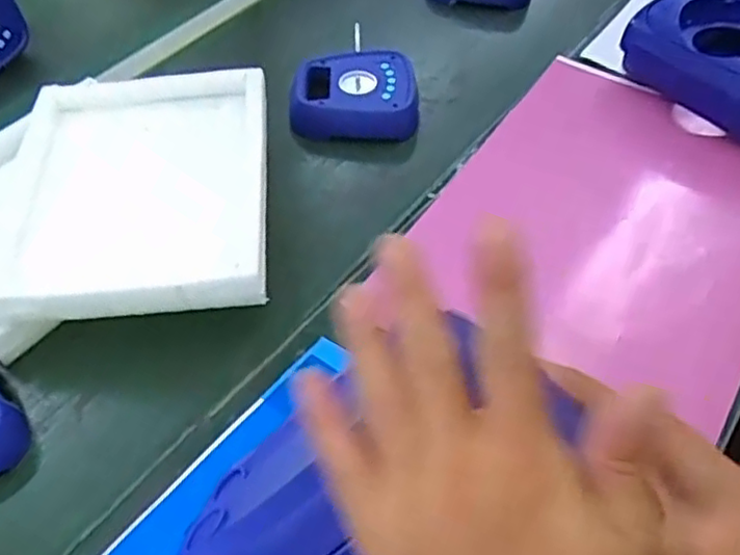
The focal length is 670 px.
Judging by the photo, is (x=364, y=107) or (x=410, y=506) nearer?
(x=410, y=506)

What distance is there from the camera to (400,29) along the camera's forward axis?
174.6 centimetres

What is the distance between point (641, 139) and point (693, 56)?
4.35 inches

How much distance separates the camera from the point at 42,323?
0.65 m

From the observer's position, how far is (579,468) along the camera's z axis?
216mm

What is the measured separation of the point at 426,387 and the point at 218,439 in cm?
43.6

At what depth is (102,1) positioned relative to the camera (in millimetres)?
2011

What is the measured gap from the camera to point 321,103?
869 mm

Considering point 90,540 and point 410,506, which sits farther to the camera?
point 90,540

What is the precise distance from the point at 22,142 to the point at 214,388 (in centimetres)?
37.5

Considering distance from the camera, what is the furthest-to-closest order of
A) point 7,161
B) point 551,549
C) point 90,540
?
point 7,161
point 90,540
point 551,549

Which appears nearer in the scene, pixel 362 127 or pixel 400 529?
pixel 400 529

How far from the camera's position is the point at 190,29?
1.11m

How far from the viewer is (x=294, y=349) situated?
27.14 inches

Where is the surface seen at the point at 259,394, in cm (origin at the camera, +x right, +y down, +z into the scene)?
(-10.8, 11.4, 65.5)

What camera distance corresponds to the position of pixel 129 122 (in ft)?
2.63

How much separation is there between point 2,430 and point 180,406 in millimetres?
165

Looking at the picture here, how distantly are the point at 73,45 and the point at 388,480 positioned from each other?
7.331 ft

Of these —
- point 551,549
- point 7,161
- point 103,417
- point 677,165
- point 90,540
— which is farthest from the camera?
point 677,165

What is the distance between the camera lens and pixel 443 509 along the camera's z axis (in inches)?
8.69

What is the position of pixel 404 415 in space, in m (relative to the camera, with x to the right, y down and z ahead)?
(0.012, 0.047, 0.231)

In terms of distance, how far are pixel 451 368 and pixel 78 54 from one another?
2.25 m

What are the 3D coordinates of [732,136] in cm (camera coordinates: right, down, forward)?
(44.3, -17.3, 84.6)
